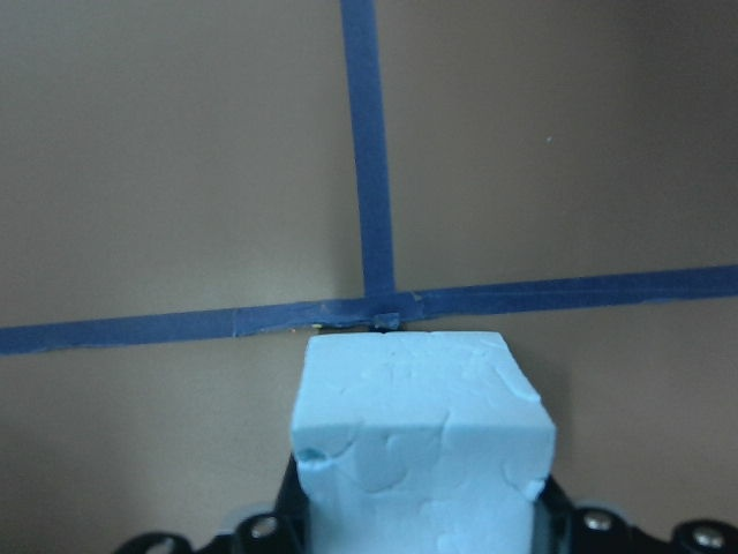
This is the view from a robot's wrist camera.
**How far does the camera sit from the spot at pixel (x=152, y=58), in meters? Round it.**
~0.16 meters

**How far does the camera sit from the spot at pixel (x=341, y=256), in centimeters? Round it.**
~17 centimeters

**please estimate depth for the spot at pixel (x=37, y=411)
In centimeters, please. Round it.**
~18 centimeters

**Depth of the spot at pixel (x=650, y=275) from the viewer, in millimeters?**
~160 millimeters

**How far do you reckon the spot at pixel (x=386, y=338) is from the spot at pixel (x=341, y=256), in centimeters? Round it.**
~3 centimeters

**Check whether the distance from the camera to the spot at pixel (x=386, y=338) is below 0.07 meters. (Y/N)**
N

